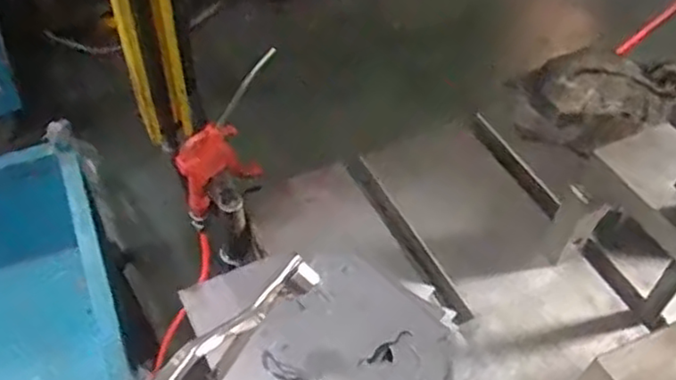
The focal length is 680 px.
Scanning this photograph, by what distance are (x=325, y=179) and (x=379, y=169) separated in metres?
0.067

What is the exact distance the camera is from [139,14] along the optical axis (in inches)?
24.97

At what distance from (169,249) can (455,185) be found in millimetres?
1317

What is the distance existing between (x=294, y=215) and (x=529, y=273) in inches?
9.94

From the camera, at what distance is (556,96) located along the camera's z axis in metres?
0.840

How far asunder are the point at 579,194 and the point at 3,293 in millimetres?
1460

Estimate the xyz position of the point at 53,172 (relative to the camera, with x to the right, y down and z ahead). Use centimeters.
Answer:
(-66.8, -4.2, 153.5)

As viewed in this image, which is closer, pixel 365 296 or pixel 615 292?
pixel 365 296

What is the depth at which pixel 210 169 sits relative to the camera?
0.723 metres

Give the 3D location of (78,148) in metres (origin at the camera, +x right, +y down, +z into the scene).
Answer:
(-0.620, -0.100, 1.570)

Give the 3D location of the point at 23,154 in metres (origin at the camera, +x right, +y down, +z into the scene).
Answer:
(-0.704, -0.080, 1.460)

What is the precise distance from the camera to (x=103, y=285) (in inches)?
58.38

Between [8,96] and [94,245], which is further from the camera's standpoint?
[8,96]

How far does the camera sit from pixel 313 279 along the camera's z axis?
0.494m

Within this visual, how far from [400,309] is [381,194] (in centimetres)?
20.4

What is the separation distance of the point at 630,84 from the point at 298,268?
497 millimetres

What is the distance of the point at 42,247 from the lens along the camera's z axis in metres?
1.640

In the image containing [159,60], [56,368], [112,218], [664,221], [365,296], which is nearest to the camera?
[664,221]

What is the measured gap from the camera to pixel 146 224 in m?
1.917

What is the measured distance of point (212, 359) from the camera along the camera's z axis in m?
0.458

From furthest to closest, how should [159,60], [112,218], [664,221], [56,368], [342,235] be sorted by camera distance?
1. [112,218]
2. [56,368]
3. [342,235]
4. [159,60]
5. [664,221]

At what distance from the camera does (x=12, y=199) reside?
5.027 feet

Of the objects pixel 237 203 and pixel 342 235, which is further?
pixel 342 235
